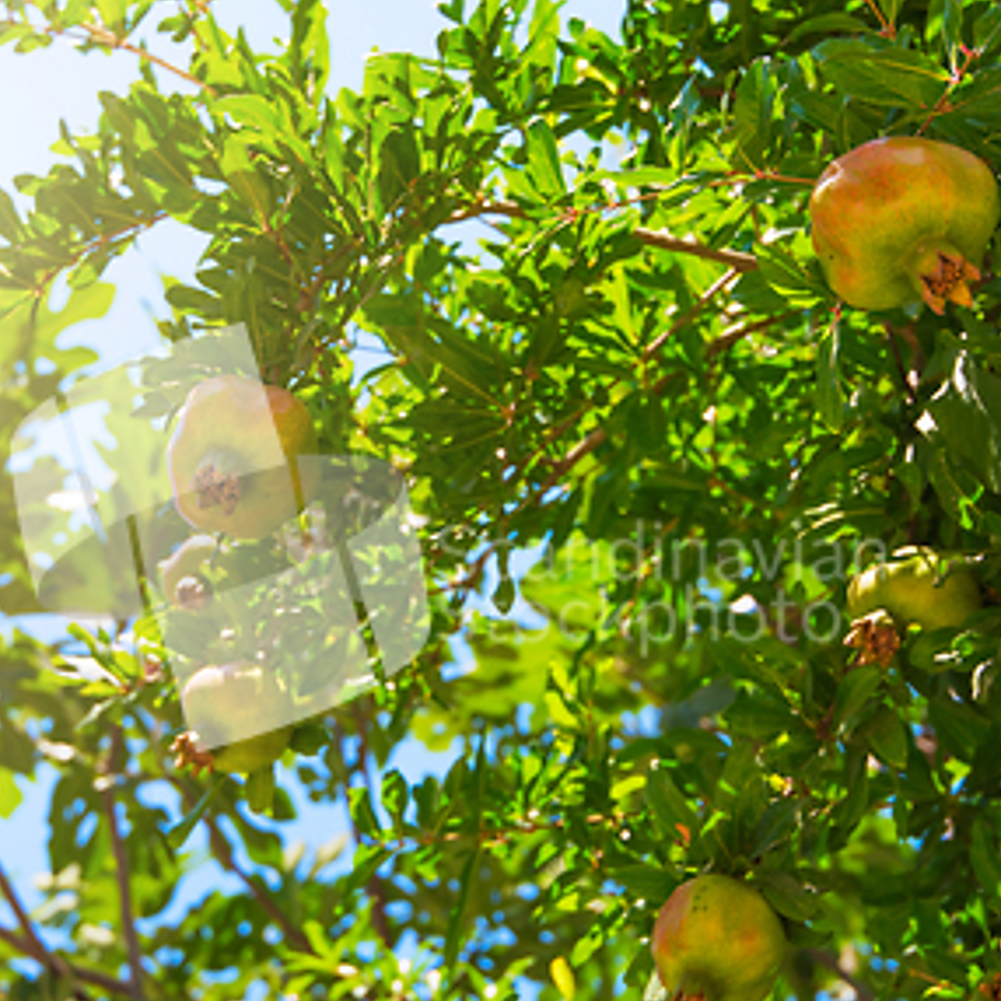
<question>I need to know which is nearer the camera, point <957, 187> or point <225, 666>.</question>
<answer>point <957, 187></answer>
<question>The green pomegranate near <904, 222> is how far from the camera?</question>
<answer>~58.4 cm</answer>
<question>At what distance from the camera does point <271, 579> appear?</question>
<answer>~83.3 cm</answer>
